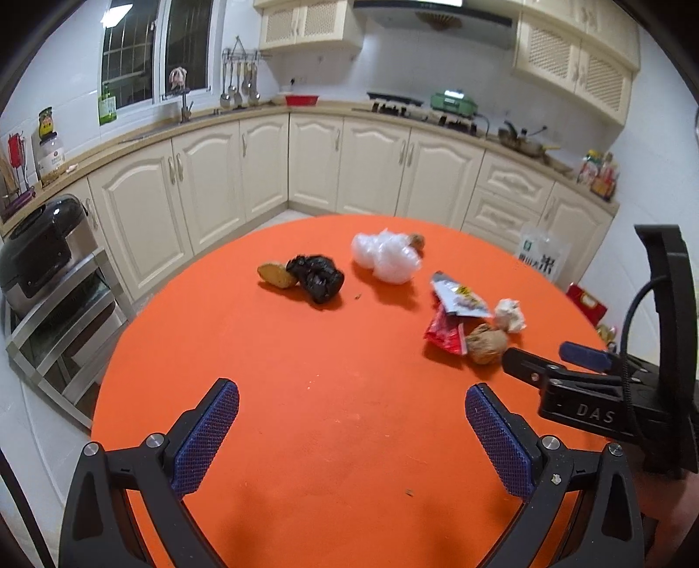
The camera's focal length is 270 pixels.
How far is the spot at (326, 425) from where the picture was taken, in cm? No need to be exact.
~20 centimeters.
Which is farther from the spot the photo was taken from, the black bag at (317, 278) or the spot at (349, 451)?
The black bag at (317, 278).
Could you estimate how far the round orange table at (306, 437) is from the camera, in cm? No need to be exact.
~19 centimeters.
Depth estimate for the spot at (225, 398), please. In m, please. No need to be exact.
~0.10 meters.
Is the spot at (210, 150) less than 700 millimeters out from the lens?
No.
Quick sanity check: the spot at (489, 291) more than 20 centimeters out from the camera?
Yes.
